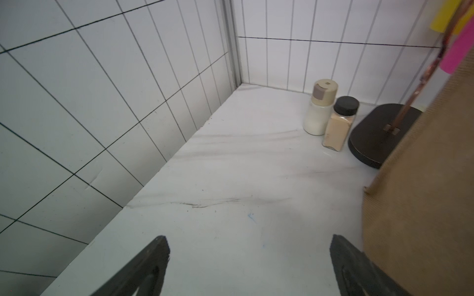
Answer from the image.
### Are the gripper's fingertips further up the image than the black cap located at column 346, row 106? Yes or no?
No.

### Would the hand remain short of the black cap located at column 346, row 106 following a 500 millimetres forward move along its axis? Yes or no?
No.

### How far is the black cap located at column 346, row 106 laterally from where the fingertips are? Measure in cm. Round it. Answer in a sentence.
The lateral shift required before the jaws line up with the black cap located at column 346, row 106 is 19 centimetres right.

